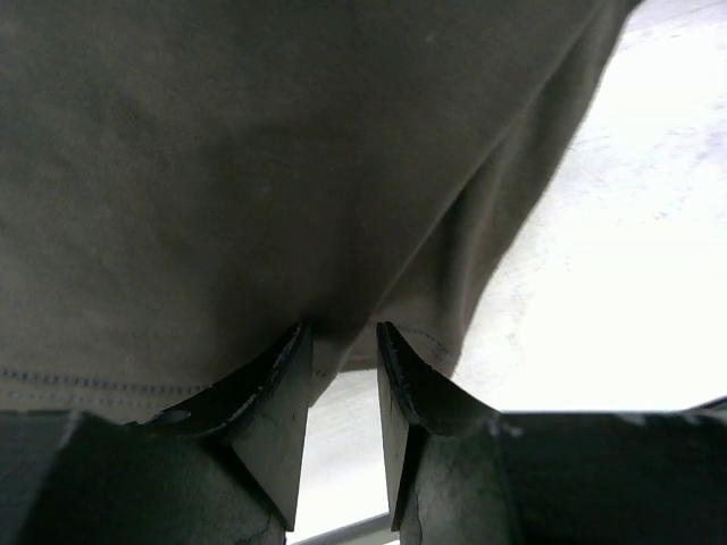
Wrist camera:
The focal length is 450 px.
How far back from the lens is the spot at pixel (591, 84), in inches? No need to be exact. Approximately 5 in
Do you think the spot at pixel (119, 158) or the spot at pixel (160, 360) is closer to the camera? The spot at pixel (119, 158)
Looking at this photo, what's the depth of the spot at pixel (410, 127), in inches? No need to be exact. Approximately 5 in
For this image, determine the depth of the spot at pixel (228, 395). (Unit: inches) No need to be exact. Approximately 3 in
How far is the spot at pixel (684, 26) from where the picture was taken, in inches? No need to be exact. Approximately 5 in
Camera-to-spot at pixel (52, 361) range, in inches? No need to be exact. Approximately 5 in
